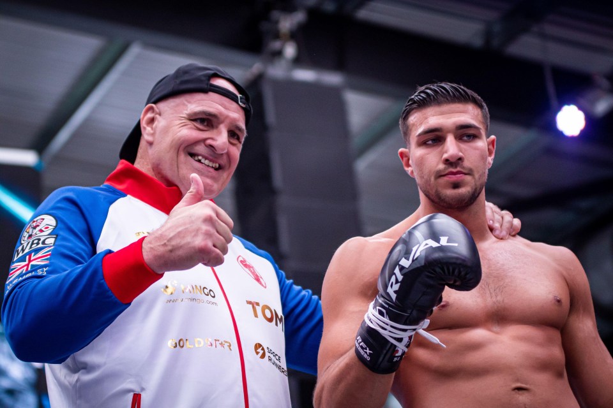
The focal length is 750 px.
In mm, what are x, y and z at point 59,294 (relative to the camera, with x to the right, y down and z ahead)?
(-594, 219, 1812)

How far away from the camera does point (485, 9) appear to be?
20.6ft

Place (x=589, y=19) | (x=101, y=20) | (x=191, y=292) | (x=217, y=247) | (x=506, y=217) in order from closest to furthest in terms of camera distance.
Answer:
1. (x=217, y=247)
2. (x=191, y=292)
3. (x=506, y=217)
4. (x=101, y=20)
5. (x=589, y=19)

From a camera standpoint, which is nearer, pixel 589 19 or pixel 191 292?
pixel 191 292

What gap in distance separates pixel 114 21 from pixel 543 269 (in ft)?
12.6

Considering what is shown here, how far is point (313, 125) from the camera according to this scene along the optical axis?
17.1 ft

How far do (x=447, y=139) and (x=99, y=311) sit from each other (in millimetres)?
1192

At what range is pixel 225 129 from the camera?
2447mm

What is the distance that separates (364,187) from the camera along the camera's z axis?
8.98 m

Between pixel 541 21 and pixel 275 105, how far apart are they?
263 cm

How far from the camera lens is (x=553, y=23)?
20.8ft

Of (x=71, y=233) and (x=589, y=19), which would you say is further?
(x=589, y=19)

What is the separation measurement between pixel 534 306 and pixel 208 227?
1.08 meters

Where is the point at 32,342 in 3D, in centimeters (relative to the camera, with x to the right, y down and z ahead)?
(-67, 34, 183)

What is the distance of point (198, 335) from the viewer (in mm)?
2127

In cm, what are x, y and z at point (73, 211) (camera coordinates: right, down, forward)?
(-67, 2, 216)

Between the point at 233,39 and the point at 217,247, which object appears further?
the point at 233,39

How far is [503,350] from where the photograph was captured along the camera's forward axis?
2.18 meters

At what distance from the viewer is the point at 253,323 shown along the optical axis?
2293 mm

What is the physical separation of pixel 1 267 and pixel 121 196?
4.36ft

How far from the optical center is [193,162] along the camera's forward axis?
239 cm

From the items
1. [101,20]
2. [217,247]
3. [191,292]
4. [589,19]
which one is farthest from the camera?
[589,19]

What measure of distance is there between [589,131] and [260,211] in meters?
3.55
